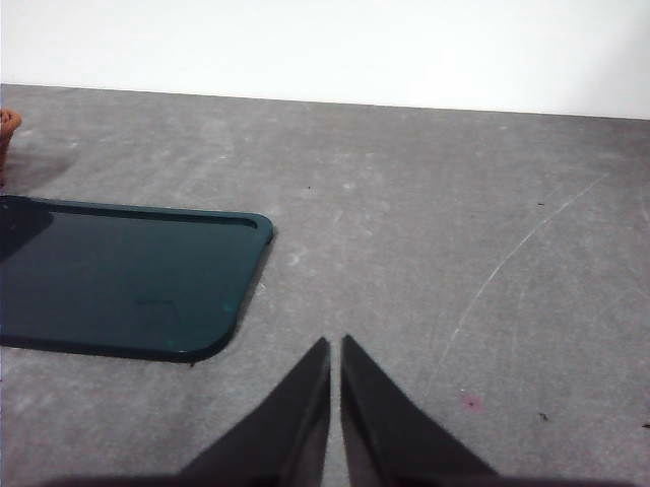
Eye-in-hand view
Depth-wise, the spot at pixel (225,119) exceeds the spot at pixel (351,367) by 511 mm.
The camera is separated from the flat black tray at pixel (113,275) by 326 mm.
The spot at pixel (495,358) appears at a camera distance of 272 mm.
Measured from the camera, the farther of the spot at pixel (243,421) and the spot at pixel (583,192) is the spot at pixel (583,192).
